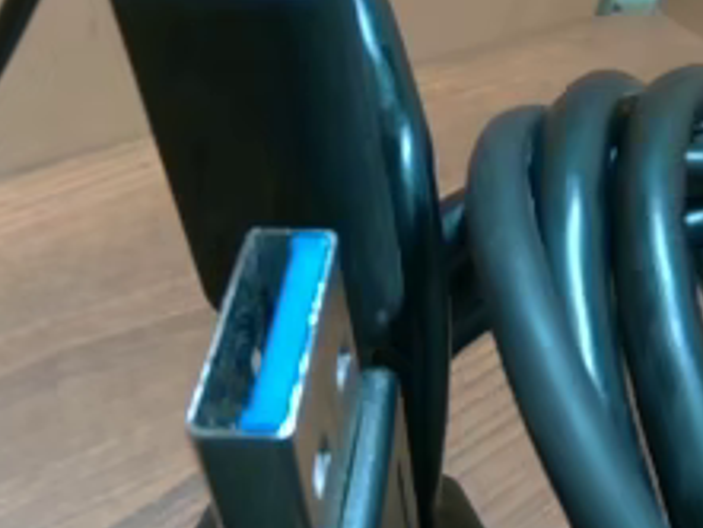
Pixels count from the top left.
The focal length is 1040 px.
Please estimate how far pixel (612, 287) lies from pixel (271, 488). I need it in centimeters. 4 cm
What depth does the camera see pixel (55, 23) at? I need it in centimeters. 61 cm
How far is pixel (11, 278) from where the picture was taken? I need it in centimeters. 59 cm
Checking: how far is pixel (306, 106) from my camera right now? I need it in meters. 0.08 m
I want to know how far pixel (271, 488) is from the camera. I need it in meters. 0.06 m
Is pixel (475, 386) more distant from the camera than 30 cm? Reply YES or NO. YES
